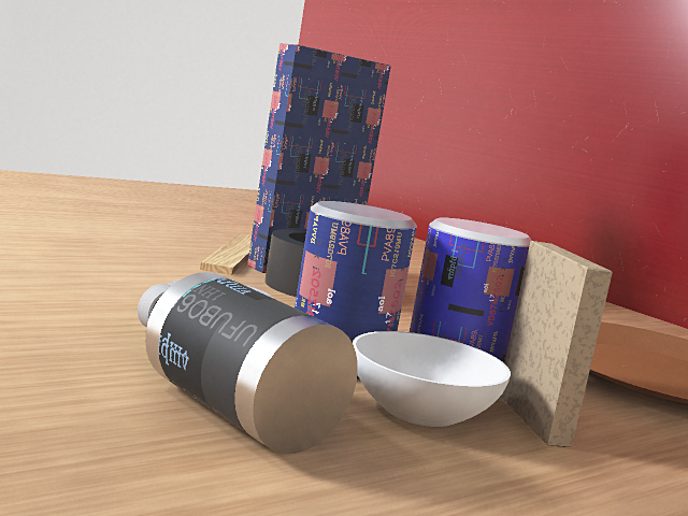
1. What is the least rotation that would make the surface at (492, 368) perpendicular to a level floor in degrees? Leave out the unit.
12
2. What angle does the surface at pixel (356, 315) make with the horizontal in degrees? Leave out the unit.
90
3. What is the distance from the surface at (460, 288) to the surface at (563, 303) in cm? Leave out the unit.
7.9
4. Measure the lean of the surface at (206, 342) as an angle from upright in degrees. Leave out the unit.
21
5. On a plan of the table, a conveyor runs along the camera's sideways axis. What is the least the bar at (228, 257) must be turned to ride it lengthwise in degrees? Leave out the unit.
86
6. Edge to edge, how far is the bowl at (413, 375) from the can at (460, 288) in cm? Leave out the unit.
0.6
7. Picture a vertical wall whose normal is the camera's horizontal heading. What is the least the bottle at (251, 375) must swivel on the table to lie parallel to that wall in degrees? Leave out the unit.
47
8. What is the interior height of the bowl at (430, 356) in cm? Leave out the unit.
3.2
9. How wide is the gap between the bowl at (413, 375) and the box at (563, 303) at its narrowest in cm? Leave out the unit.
2.1
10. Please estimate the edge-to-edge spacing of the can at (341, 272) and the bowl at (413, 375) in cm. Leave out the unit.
0.4
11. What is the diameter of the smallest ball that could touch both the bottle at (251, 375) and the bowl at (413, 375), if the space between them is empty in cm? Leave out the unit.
2.9
